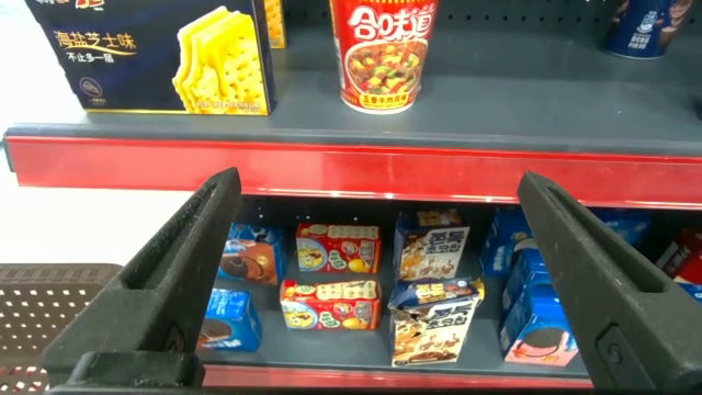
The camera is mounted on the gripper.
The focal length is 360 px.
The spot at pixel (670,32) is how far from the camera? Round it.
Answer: 40 cm or so.
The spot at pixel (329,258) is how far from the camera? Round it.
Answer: 64 cm or so.
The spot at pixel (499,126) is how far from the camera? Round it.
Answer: 30 cm or so.
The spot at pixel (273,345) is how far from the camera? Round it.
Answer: 56 cm or so.
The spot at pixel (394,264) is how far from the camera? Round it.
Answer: 64 cm or so.
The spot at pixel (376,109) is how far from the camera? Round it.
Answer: 30 cm or so.
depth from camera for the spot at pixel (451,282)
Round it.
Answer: It's 49 cm away.
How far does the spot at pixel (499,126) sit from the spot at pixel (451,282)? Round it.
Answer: Looks like 26 cm.
